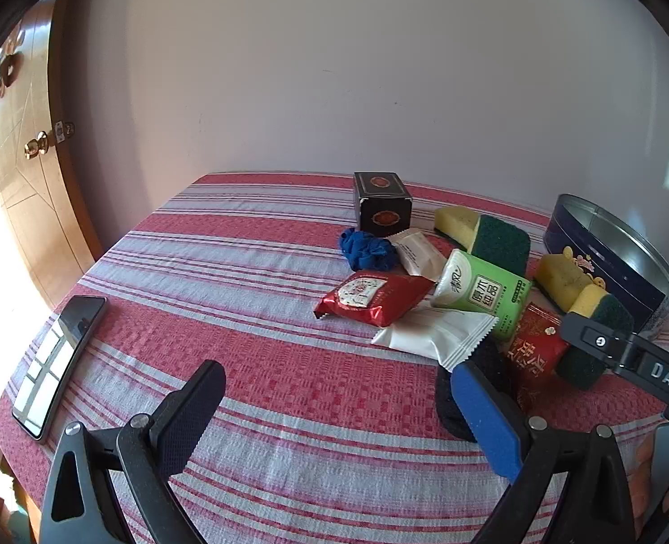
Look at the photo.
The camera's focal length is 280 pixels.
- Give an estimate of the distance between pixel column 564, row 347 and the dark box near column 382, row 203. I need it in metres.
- Around 0.210 m.
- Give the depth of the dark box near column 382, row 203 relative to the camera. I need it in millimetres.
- About 270 mm.
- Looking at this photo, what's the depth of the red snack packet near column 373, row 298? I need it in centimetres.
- 16.1 cm.
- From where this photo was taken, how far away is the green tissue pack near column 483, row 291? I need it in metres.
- It's about 0.177 m away.
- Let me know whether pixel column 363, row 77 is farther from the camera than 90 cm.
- no
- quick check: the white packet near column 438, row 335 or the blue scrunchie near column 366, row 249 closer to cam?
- The white packet is nearer.
